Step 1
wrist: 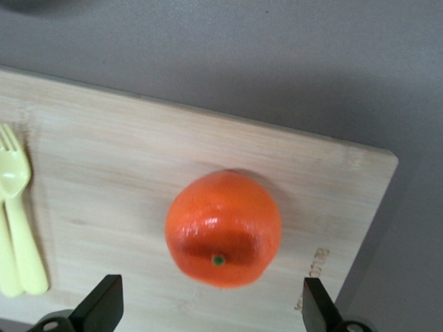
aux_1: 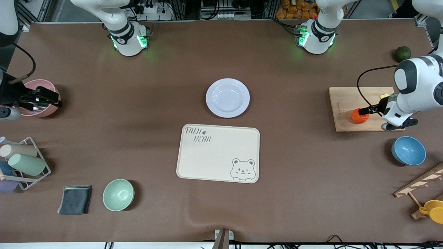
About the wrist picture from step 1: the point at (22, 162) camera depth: 22.8cm
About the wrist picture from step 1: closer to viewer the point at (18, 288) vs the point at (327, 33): the point at (327, 33)
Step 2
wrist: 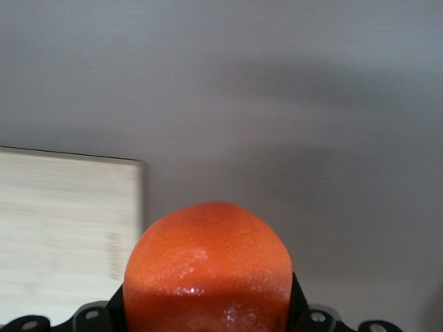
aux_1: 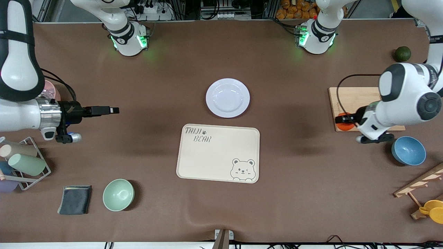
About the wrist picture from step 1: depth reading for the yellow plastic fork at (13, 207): 24.0cm
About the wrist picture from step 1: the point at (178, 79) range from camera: 21.4cm
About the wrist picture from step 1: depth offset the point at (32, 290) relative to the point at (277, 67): 6.7cm
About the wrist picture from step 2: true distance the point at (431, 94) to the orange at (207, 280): 31.3cm
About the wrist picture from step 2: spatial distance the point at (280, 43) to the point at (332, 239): 23.5cm
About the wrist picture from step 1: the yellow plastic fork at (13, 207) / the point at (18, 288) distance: 8.5cm
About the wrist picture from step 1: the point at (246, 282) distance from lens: 19.4cm
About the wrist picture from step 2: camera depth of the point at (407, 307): 41.3cm
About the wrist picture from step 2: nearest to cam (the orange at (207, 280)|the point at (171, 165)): the orange at (207, 280)
